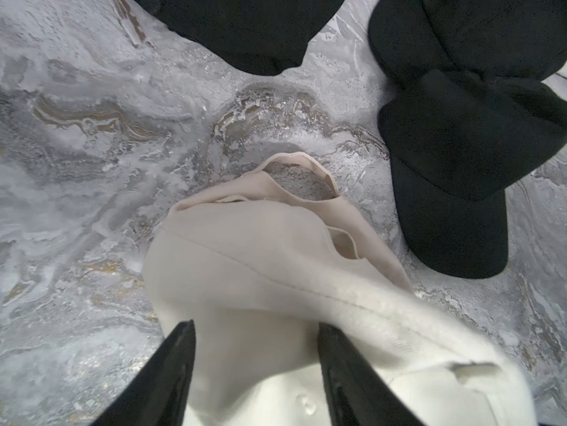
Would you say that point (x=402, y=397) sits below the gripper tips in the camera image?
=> Yes
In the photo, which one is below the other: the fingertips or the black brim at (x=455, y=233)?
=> The fingertips
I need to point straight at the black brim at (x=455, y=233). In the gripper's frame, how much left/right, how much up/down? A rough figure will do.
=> Right 22 cm, down 6 cm
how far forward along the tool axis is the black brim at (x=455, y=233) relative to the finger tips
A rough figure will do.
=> 15 cm
